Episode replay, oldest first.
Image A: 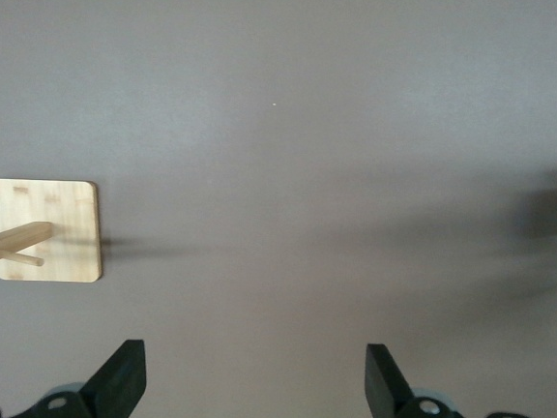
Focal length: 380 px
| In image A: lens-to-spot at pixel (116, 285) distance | 603 mm. |
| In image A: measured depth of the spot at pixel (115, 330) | 615 mm. |
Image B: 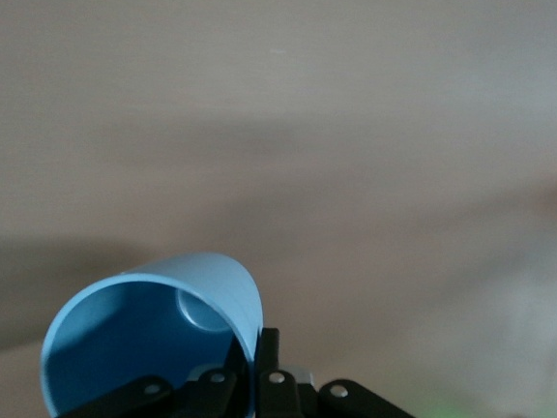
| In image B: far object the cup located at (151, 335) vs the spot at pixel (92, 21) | The spot at pixel (92, 21). |
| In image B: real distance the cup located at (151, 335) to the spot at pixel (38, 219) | 117 mm. |
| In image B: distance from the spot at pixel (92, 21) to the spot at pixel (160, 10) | 45 mm. |
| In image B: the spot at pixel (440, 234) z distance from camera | 481 mm. |
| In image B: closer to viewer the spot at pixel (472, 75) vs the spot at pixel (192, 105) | The spot at pixel (192, 105). |
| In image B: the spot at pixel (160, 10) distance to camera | 262 mm. |
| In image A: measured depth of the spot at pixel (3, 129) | 559 mm. |
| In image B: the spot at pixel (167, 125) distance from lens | 281 mm. |
